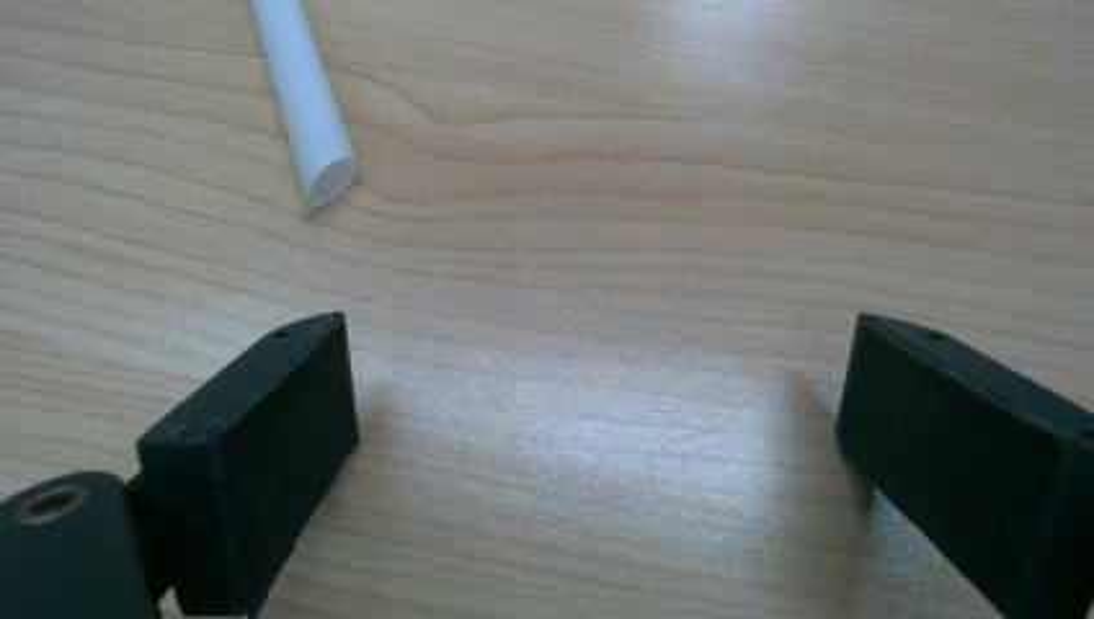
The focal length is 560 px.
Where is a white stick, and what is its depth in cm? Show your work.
Pixel: (323, 156)
Edges: (282, 105), (329, 92)
Span in the image = sqrt((329 - 282)^2 + (105 - 92)^2) = 49 px
True span: about 1.1 cm
Distance = focal length * true span / span in the image = 560 * 1.1 / 49 = 12.6 cm
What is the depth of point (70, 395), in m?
0.103
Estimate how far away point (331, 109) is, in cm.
12.5
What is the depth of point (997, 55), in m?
0.147
